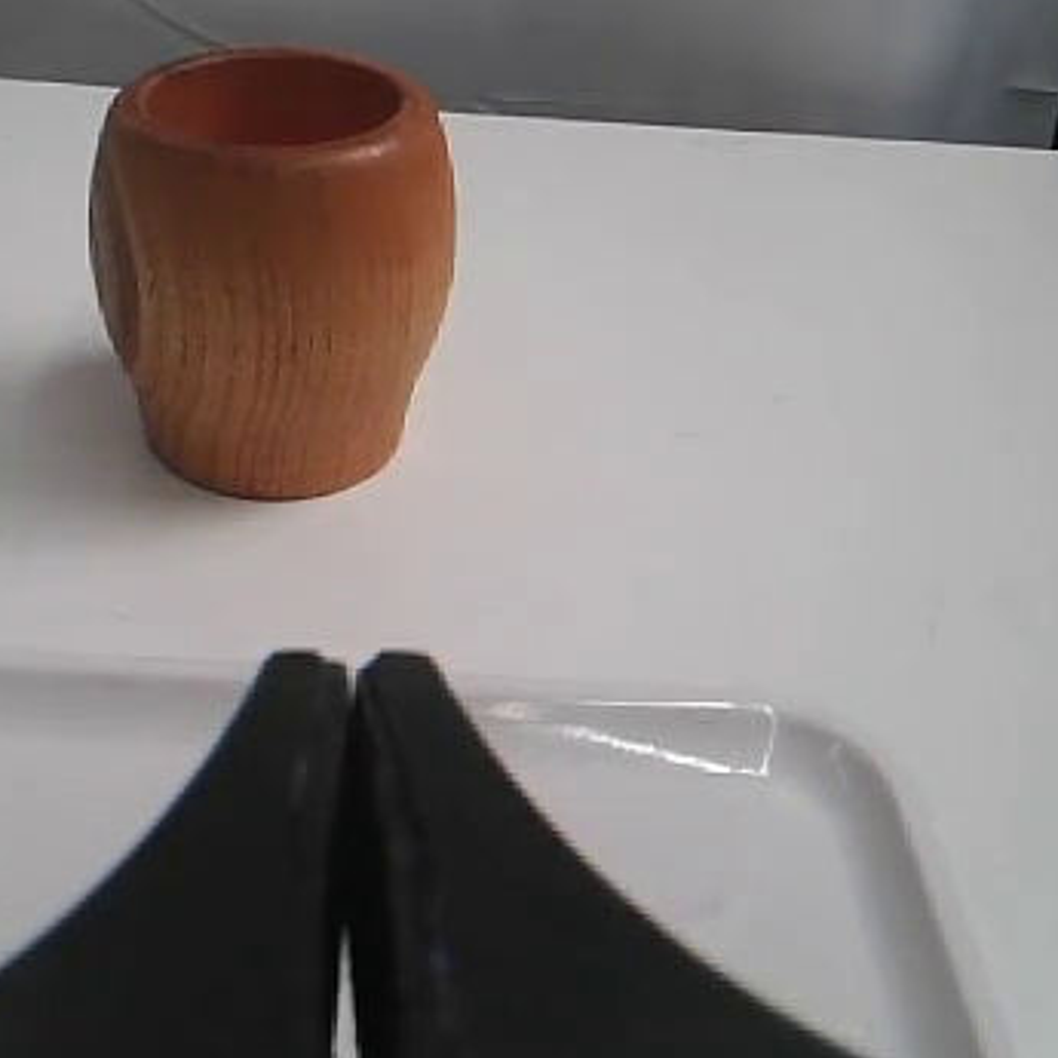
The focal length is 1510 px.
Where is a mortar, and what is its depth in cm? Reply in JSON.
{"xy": [274, 271], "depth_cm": 39.0}
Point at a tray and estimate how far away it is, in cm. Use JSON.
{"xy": [700, 814], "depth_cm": 34.9}
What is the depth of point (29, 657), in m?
0.37
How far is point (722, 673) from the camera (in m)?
0.39
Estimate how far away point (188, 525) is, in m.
0.43
